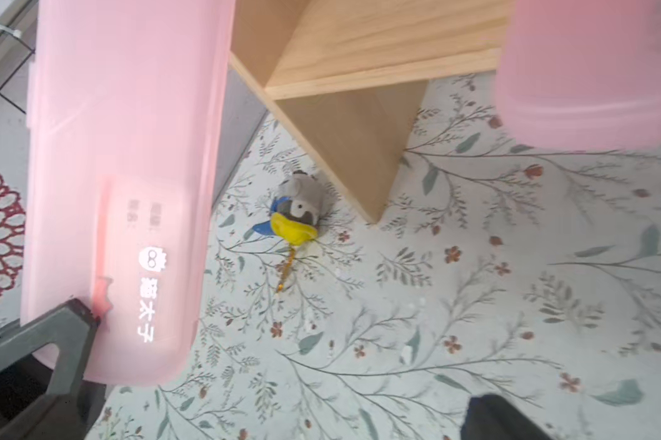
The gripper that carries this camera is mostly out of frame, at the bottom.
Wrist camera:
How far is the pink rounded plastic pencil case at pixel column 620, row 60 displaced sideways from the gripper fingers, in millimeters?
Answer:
Right by 126 mm
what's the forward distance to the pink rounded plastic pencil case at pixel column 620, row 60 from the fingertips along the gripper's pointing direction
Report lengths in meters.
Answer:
Roughly 0.093 m
